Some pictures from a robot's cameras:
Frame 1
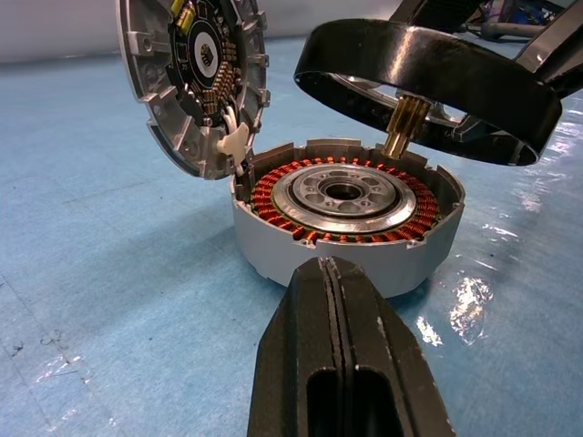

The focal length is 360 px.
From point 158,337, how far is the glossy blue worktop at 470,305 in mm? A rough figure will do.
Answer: 121 mm
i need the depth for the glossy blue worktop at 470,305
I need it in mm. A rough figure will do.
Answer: 145 mm
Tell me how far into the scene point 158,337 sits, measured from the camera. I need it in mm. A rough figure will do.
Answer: 123 mm
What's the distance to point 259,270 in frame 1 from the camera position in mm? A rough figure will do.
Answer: 134 mm
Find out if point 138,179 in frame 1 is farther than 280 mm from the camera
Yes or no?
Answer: No
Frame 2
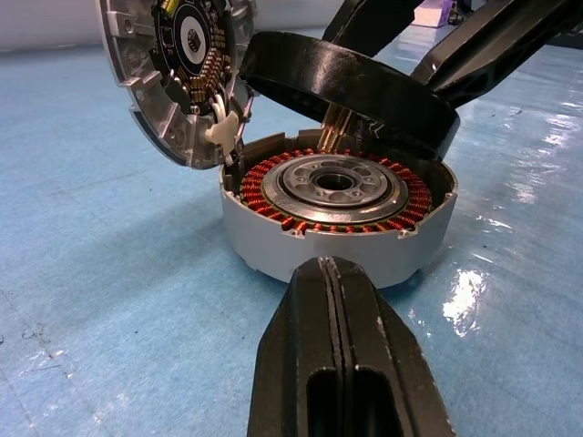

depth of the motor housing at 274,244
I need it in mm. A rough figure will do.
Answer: 118 mm
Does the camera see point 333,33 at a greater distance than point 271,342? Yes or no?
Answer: Yes
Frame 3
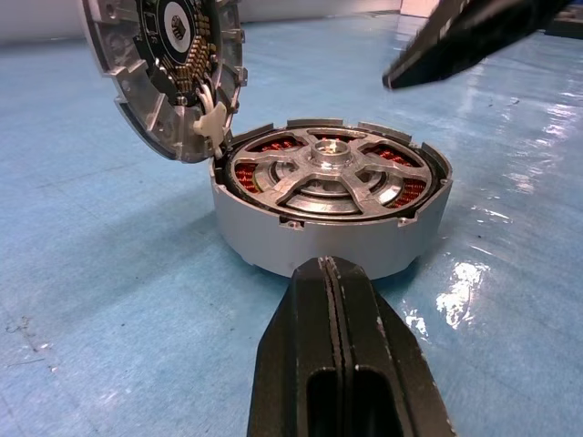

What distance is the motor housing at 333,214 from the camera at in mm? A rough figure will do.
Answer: 119 mm
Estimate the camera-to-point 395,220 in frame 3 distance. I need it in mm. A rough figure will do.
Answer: 105 mm
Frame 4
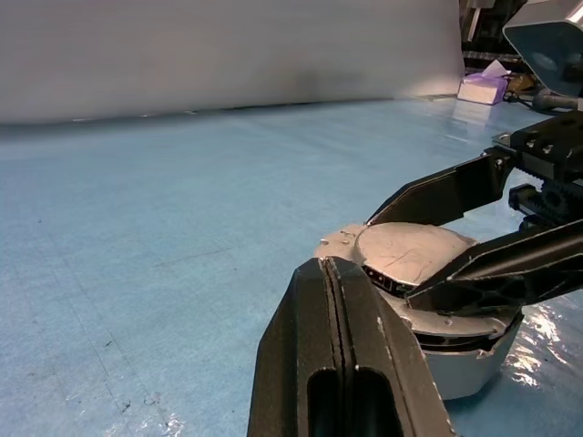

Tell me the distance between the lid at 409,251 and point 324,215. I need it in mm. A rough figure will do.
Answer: 153 mm
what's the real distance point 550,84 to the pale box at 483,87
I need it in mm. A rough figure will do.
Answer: 843 mm
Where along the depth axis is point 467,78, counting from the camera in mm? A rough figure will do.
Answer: 880 mm
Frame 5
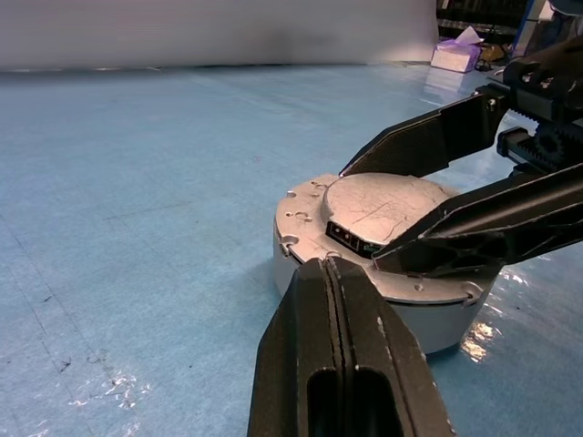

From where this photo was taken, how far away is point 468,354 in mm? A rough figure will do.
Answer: 145 mm
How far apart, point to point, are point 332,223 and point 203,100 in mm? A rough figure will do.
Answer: 349 mm
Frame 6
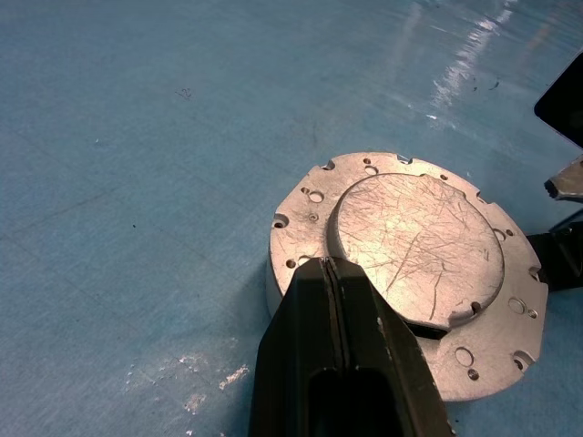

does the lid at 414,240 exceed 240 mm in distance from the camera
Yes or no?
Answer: No
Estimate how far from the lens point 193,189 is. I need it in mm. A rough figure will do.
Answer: 165 mm
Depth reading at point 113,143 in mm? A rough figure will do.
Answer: 172 mm
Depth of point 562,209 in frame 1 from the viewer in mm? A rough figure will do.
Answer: 211 mm
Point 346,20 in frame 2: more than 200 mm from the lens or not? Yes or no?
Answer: No
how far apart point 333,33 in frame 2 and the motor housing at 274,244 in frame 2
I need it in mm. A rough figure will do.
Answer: 88 mm
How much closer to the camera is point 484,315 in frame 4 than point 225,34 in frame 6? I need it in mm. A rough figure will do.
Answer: 137 mm
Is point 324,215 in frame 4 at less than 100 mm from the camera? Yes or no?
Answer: No
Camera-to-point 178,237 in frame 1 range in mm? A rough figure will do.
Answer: 170 mm
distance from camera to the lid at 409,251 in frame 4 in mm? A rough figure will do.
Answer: 146 mm
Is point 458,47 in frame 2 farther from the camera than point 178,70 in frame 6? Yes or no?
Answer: No
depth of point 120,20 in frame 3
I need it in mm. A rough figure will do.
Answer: 95 mm
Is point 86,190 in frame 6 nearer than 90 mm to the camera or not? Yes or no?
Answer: No
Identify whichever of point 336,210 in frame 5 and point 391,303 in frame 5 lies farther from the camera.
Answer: Point 336,210 in frame 5
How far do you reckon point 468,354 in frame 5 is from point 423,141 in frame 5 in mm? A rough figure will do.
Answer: 92 mm
